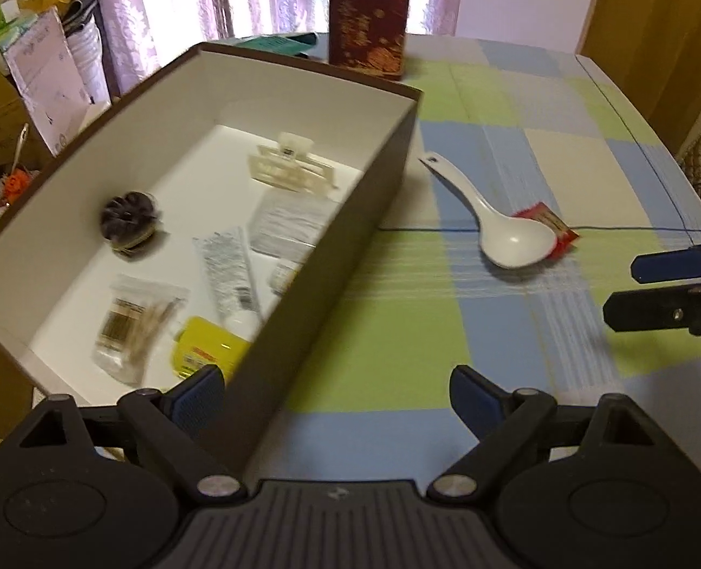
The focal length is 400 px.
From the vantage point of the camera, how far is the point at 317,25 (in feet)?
4.476

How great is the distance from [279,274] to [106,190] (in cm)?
19.4

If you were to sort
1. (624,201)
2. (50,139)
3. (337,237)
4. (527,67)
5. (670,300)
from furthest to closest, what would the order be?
1. (50,139)
2. (527,67)
3. (624,201)
4. (337,237)
5. (670,300)

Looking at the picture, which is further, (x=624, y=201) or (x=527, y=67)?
(x=527, y=67)

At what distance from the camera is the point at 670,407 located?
27.9cm

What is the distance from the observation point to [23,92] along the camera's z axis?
2.195 feet

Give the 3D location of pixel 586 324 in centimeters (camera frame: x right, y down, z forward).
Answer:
(22.1, 3.8, 33.1)

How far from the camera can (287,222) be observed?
34.8cm

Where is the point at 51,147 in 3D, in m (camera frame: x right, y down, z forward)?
(-0.819, -0.372, 0.837)

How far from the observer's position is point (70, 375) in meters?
0.283

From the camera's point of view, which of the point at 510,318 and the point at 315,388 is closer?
the point at 315,388

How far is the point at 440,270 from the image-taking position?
35.9 centimetres

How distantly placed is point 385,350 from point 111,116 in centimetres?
31.6

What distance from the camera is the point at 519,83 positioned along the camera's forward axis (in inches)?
21.65

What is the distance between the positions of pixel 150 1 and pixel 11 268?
1.455 m

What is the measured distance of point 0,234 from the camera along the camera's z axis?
0.742 feet

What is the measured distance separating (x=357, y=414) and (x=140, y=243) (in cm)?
24.9

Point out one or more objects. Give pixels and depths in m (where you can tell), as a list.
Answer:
- clear flat case [287, 220]
- red packet [552, 223]: 0.362 m
- dark scrunchie [130, 217]: 0.333 m
- yellow pouch [206, 347]: 0.275 m
- hair clip [292, 171]: 0.373 m
- checked tabletop [509, 155]: 0.448 m
